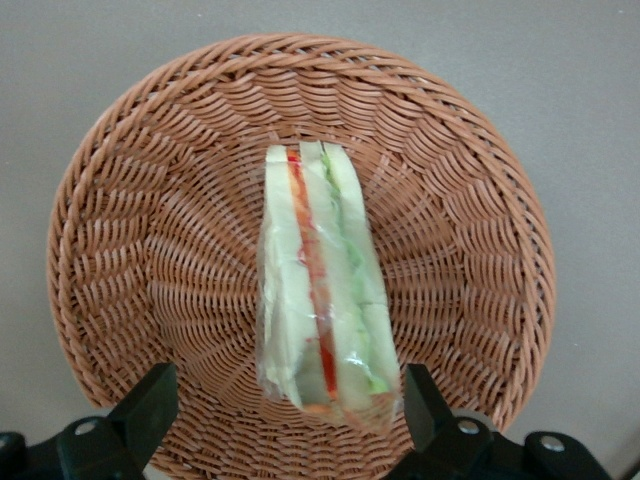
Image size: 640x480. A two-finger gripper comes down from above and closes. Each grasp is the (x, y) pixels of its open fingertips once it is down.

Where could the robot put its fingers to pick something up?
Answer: [[243, 327], [419, 324]]

